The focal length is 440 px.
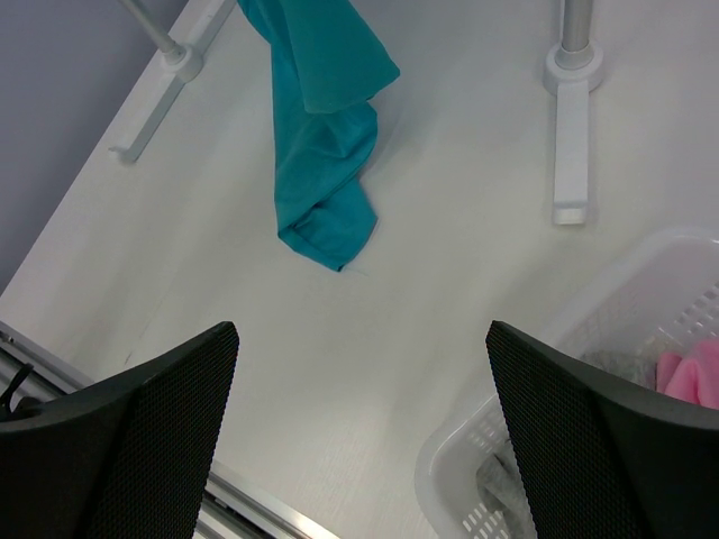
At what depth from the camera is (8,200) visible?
650mm

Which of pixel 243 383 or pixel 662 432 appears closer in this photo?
pixel 662 432

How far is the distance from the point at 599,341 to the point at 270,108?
492mm

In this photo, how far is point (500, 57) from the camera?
505 mm

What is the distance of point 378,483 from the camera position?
0.39 meters

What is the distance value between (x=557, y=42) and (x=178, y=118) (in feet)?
1.71

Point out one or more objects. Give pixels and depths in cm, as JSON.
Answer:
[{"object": "bare table", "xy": [360, 438], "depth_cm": 40.6}]

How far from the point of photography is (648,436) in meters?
0.06

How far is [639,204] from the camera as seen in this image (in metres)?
0.40

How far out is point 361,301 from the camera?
453mm

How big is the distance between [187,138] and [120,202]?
0.13 m

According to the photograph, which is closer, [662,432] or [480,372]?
[662,432]

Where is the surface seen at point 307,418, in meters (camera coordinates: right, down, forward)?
(-0.056, 0.141, 0.429)

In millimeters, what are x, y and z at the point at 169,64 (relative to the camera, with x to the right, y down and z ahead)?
(-297, -319, 663)

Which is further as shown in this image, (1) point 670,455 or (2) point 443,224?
(2) point 443,224

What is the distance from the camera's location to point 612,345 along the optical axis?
33.1 centimetres

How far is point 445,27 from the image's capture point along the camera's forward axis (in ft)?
1.80

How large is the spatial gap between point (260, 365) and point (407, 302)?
0.17 meters
